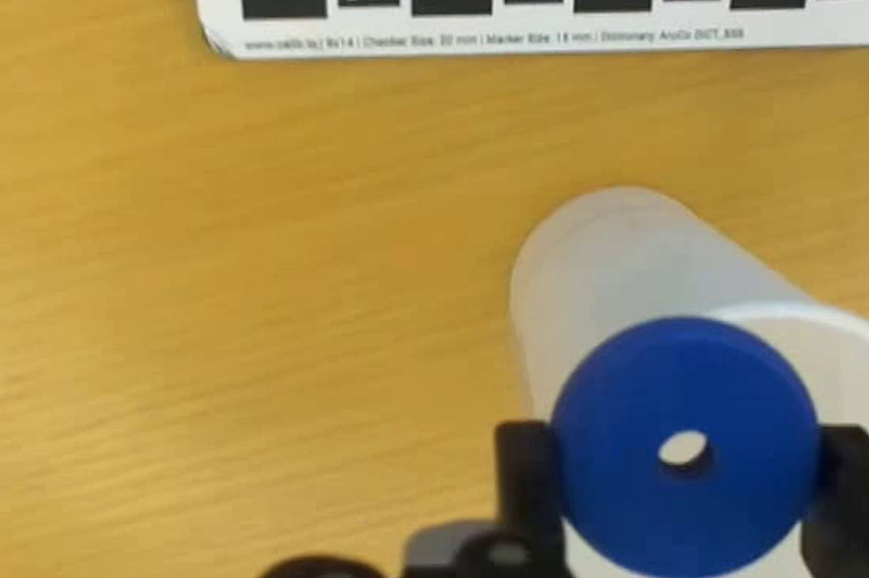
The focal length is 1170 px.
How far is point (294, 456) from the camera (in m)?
0.341
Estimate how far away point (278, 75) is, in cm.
29.0
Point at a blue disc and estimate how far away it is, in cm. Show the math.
Location: (683, 510)
Edge pixels: (667, 320), (710, 577)
Size in pixels = √((710 − 667)² + (577 − 320)²) = 261 px
Actual size ≈ 3.6 cm
Depth = focal length × actual size ÷ size in pixels = 1170 × 3.6 ÷ 261 = 16.1 cm
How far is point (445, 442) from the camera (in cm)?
34.6
